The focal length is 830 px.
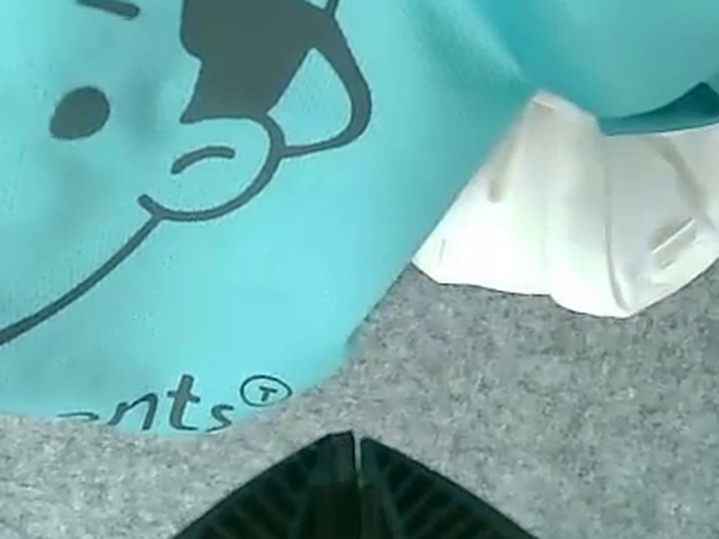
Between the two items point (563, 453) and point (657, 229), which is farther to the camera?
point (563, 453)

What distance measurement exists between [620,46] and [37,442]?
21.4cm

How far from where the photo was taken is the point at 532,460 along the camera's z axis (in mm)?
237

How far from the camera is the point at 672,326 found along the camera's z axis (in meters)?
0.223

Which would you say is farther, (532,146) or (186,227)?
(532,146)

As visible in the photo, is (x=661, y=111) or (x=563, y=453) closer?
(x=661, y=111)

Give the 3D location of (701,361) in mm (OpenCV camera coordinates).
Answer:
(94, 25, 224)

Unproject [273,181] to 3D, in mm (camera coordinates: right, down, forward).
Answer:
(-16, -16, 155)

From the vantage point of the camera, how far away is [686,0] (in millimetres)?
119

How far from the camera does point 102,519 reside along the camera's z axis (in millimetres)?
263

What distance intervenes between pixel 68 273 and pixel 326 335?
0.166 ft

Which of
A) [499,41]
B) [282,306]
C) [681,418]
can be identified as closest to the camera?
[499,41]

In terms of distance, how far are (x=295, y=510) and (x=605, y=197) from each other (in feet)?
0.408

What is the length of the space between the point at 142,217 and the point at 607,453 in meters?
0.149

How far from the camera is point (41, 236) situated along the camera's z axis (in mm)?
140

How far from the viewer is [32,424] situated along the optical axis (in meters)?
0.260

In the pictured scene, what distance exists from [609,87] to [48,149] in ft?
0.276

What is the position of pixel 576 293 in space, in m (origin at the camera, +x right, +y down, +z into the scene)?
(0.053, 0.006, 0.200)

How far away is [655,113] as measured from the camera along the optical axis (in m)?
0.184

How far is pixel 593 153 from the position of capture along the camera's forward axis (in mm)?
199

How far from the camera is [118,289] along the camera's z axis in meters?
0.161

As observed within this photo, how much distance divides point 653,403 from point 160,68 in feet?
0.539

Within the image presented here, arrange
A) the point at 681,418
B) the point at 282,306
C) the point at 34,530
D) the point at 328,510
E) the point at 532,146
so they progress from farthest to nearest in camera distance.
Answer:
1. the point at 34,530
2. the point at 681,418
3. the point at 532,146
4. the point at 282,306
5. the point at 328,510
